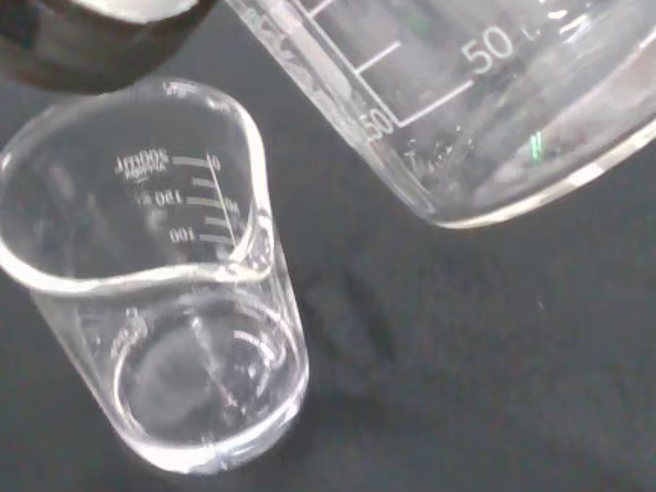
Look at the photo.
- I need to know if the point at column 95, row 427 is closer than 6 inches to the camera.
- no
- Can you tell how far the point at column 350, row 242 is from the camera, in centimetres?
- 33.4 centimetres
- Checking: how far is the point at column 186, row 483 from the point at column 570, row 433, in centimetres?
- 11.6 centimetres
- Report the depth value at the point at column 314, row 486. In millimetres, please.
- 278 millimetres
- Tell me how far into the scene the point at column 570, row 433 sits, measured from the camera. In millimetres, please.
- 279 millimetres
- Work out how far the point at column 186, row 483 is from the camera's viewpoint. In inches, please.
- 11.2 inches
